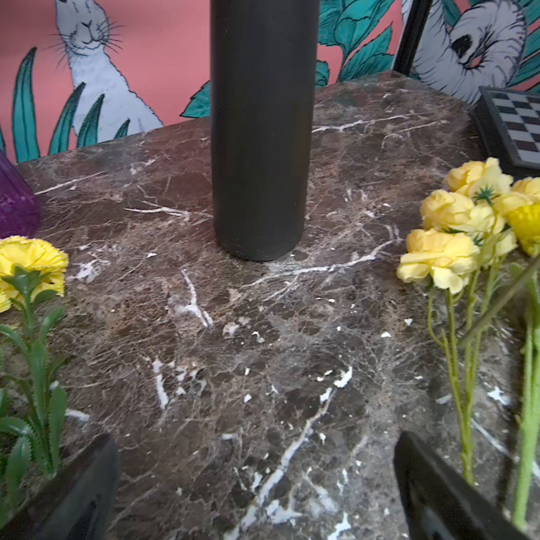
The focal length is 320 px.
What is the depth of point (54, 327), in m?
0.279
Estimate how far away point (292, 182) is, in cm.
27.8
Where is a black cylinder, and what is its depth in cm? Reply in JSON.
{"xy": [263, 27], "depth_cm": 19.6}
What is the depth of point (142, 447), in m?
0.220
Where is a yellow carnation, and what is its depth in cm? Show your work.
Position in the image: (442, 257)
Edges: (409, 252), (476, 267)
Apparent span = √((476 - 409)² + (267 - 252)²) = 69 px
Actual span ≈ 6.0 cm
Depth = focal length · actual span / apparent span = 320 · 6.0 / 69 = 27.8 cm
